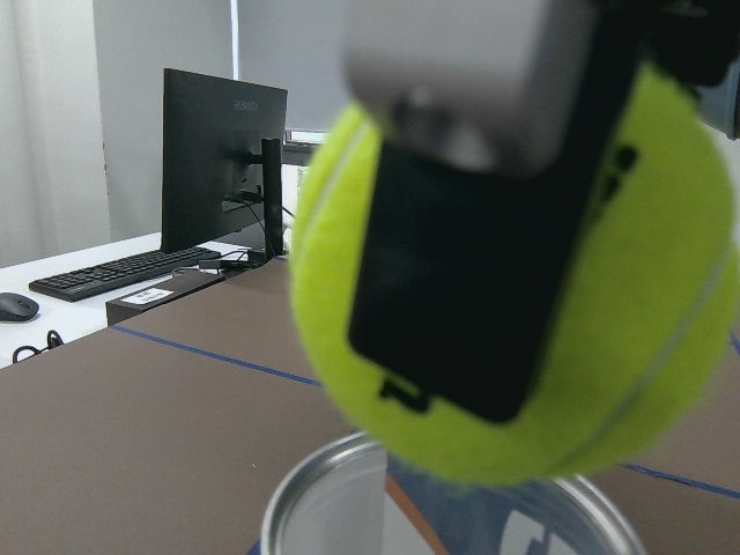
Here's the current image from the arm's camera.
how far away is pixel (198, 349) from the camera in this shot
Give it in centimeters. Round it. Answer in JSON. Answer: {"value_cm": 67}
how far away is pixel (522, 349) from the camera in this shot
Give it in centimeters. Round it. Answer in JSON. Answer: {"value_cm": 7}
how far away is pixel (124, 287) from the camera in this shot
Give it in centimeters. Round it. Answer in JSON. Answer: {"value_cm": 117}
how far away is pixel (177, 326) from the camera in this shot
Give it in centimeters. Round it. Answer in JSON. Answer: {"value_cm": 73}
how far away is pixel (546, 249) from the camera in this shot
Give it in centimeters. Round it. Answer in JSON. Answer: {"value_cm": 7}
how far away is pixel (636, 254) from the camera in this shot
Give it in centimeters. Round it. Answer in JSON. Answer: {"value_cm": 8}
